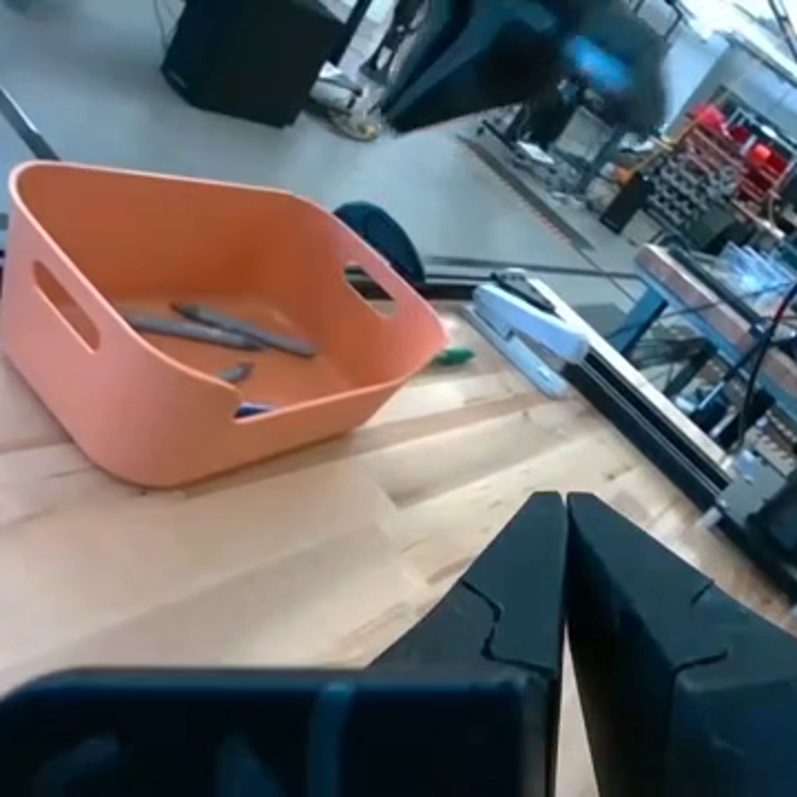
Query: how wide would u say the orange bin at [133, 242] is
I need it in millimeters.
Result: The orange bin at [133, 242]: about 206 mm.
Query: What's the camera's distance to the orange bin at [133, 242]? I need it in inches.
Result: I'd estimate 14.6 in.
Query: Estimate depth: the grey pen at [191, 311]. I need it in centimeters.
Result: Close to 41.5 cm.
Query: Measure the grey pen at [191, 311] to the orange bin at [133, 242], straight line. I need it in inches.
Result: That's roughly 2.2 in.
